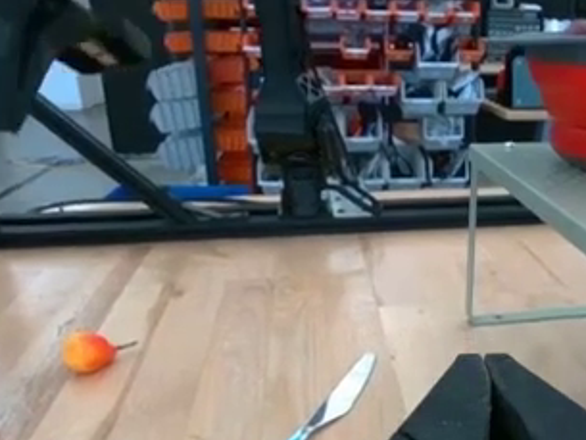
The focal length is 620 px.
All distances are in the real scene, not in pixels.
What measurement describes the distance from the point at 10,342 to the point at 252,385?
0.22m

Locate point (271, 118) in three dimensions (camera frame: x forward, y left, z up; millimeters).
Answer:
(714, 19, 111)

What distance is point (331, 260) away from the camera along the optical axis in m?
0.68

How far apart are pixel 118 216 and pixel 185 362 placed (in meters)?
0.36

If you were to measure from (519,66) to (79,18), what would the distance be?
2250mm

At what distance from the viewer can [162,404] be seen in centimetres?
43.5

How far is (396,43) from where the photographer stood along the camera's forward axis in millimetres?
2421

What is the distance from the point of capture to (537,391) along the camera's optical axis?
0.08 m

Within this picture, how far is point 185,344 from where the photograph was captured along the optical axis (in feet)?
1.69

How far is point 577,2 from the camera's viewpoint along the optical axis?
495.9 centimetres

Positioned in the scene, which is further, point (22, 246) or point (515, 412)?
point (22, 246)

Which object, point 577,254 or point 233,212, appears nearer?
point 577,254

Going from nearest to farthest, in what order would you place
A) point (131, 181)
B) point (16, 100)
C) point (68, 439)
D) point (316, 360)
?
point (16, 100) < point (68, 439) < point (316, 360) < point (131, 181)

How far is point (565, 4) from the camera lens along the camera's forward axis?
4977 mm

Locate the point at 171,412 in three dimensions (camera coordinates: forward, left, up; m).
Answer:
(0.424, 0.078, -0.128)

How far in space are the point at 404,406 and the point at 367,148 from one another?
2.15m

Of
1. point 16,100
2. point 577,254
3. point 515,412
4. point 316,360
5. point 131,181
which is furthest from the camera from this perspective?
point 131,181

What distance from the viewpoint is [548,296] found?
1.797 feet

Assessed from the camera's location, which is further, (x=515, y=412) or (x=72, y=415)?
(x=72, y=415)

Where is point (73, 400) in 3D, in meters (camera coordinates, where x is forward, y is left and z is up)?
(0.449, 0.146, -0.124)

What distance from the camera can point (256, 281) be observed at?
63.4cm

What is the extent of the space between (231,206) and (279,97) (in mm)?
174

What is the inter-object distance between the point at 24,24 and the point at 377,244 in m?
0.45
